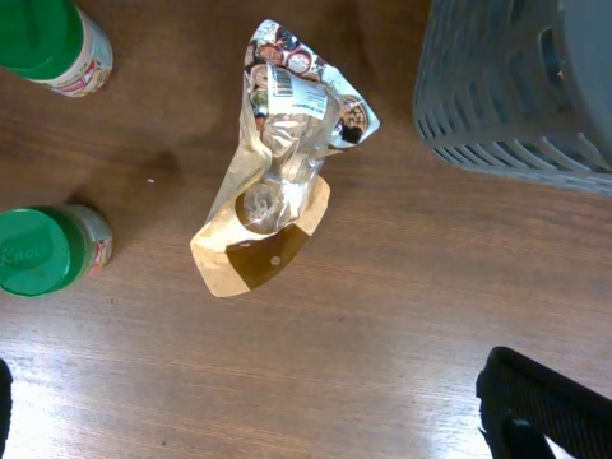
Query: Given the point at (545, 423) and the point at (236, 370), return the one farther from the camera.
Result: point at (236, 370)
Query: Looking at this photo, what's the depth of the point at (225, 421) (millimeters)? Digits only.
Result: 382
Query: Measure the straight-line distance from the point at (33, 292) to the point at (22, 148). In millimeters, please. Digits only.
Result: 149
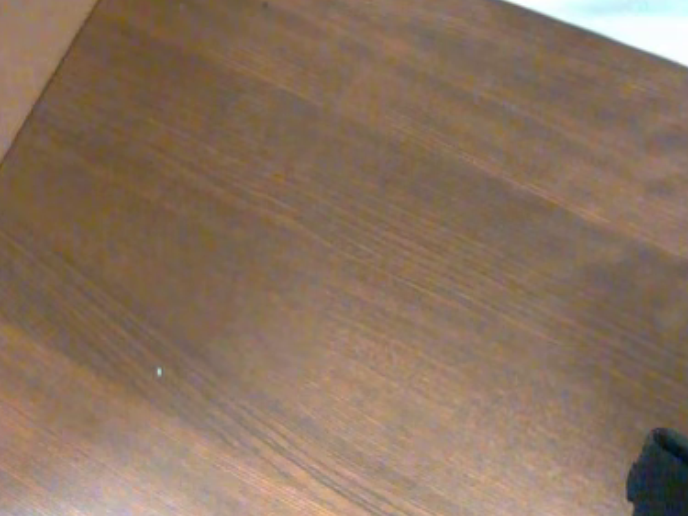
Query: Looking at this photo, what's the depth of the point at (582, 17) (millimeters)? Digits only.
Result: 481
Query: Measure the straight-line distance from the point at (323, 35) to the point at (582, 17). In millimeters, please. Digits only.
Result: 211
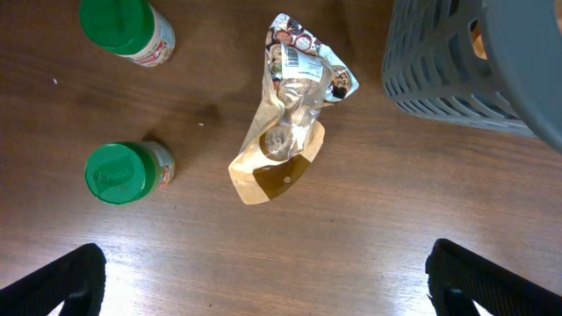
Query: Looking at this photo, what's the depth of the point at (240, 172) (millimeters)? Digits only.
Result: 308
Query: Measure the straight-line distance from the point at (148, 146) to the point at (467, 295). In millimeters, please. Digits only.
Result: 331
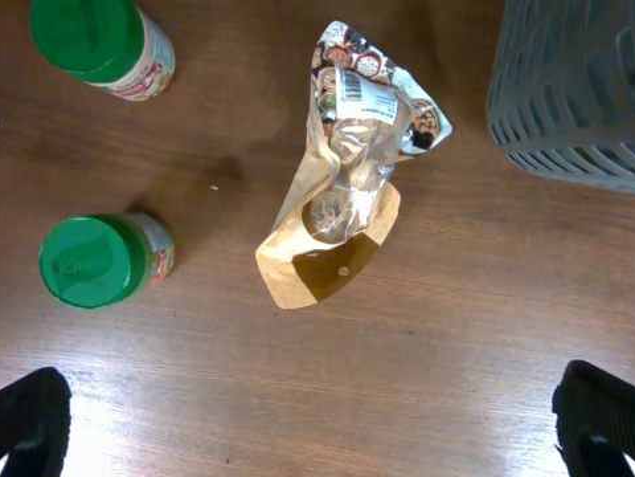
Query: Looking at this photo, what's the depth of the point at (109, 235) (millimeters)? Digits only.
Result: 299
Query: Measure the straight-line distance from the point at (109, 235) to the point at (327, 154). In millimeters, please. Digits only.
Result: 161
